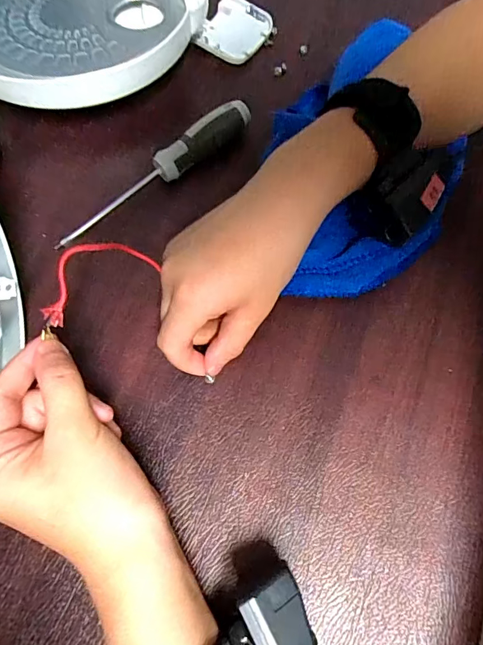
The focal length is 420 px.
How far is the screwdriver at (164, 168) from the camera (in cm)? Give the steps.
Edges: (54, 247), (248, 107)
True size across the line of sight ~ 18.9 cm
Apparent size = sqrt((248 - 54)**2 + (247 - 107)**2) = 239 px
Distance from the camera = focal length * true size / apparent size = 420 * 18.9 / 239 = 33.2 cm
